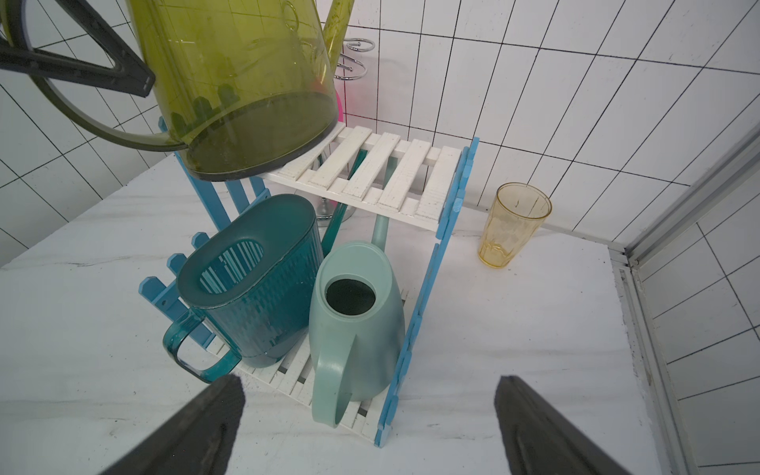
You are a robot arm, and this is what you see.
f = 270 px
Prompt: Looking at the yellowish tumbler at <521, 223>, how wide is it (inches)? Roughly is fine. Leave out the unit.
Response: 3

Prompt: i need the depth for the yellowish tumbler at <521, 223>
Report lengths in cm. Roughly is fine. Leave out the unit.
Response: 42

